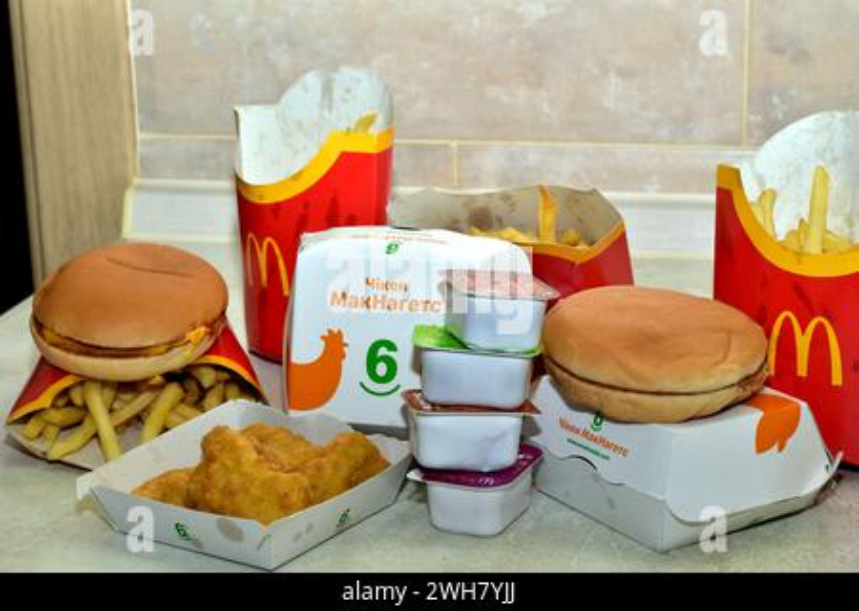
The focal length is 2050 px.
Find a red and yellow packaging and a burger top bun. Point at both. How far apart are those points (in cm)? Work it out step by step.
Red and yellow packaging: at (63, 379), depth ≈ 93.3 cm
Burger top bun: at (653, 354), depth ≈ 86.3 cm
Gap across the image ≈ 26.1 cm
Depth gap = 93.3 - 86.3 = 7.0 cm
Straight-line distance = √(gap across the image² + depth gap²) = √(26.1² + 7.0²) = 27.0 cm
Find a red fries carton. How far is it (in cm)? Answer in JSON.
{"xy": [308, 184], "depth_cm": 105.3}
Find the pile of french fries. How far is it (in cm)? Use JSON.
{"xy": [130, 409], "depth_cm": 94.6}
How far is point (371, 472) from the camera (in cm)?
90.0
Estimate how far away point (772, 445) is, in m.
0.87
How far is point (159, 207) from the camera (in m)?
1.39
